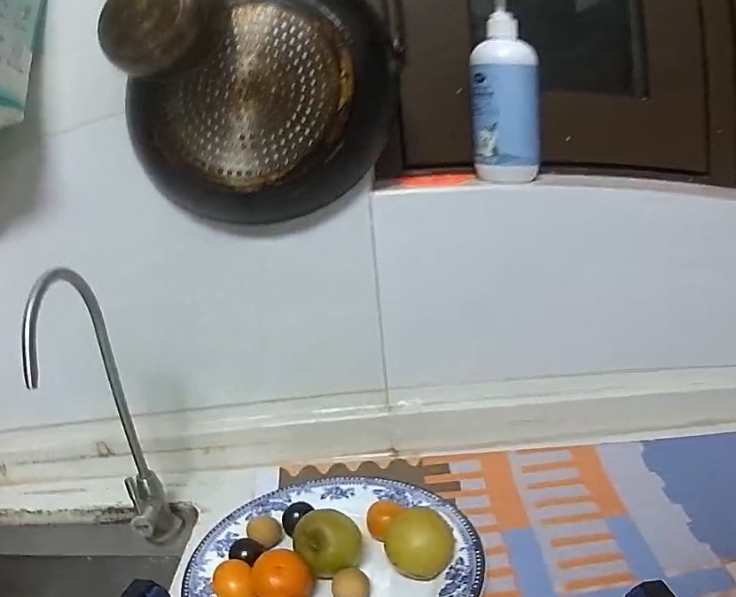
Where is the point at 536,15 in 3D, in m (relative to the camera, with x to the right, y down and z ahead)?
(0.162, -0.301, 0.489)

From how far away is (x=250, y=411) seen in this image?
515mm

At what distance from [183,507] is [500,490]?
29.3 centimetres

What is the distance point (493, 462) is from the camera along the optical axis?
46.8cm

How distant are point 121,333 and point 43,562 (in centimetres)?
23.7

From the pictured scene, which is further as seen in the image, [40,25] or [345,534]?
[40,25]

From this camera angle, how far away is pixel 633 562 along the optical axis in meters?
0.325

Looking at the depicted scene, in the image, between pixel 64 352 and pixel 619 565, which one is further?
pixel 64 352

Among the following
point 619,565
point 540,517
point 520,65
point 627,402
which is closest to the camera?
point 619,565

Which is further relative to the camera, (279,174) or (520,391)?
(520,391)

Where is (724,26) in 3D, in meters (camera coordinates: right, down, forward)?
(0.380, -0.338, 0.463)

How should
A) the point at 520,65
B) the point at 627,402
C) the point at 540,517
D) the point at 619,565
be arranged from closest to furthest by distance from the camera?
1. the point at 619,565
2. the point at 540,517
3. the point at 520,65
4. the point at 627,402

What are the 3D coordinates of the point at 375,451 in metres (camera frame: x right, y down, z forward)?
(0.007, 0.146, 0.509)

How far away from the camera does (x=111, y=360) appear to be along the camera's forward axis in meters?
0.400

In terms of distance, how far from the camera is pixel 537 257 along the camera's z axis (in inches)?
18.71

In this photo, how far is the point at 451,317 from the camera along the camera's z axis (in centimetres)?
49.1

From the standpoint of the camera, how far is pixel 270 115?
1.317ft

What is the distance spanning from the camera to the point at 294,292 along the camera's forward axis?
0.485 meters

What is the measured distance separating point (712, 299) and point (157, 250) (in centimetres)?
54.0

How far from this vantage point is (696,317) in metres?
0.486

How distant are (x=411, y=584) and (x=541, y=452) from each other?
0.663ft

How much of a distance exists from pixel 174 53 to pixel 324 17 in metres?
0.113

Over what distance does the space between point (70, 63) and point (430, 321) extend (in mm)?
422
